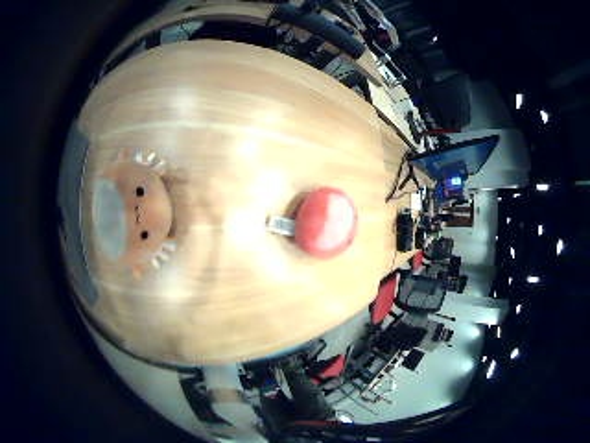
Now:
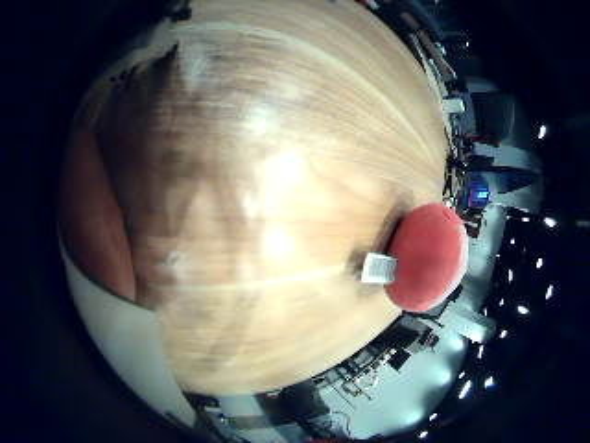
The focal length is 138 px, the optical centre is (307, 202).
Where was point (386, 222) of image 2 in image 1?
[292, 203]
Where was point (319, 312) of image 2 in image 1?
[255, 254]
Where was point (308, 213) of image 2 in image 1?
[238, 196]
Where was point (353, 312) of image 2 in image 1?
[287, 267]
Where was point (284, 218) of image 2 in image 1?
[228, 198]
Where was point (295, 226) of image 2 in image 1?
[233, 201]
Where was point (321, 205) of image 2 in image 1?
[243, 193]
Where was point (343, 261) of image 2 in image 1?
[262, 221]
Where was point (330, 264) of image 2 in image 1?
[254, 221]
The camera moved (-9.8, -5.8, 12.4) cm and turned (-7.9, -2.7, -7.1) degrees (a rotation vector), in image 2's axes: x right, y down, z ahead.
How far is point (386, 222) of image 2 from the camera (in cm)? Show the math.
In image 1: (292, 203)
Lens distortion: too large to triangulate
Depth by eye ~ 13.5 cm
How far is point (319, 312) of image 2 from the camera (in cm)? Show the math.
In image 1: (255, 254)
Lens distortion: too large to triangulate
Depth by eye ~ 11.0 cm
